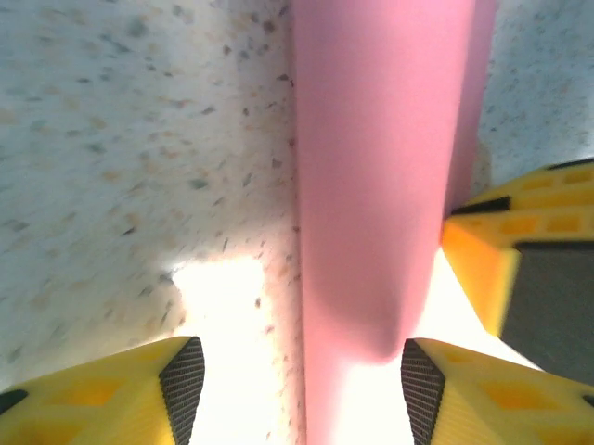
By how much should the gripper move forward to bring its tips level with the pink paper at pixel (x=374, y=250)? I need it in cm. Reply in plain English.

Looks like 2.6 centimeters.

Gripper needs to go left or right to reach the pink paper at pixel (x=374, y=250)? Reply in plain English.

Going by the photo, right.

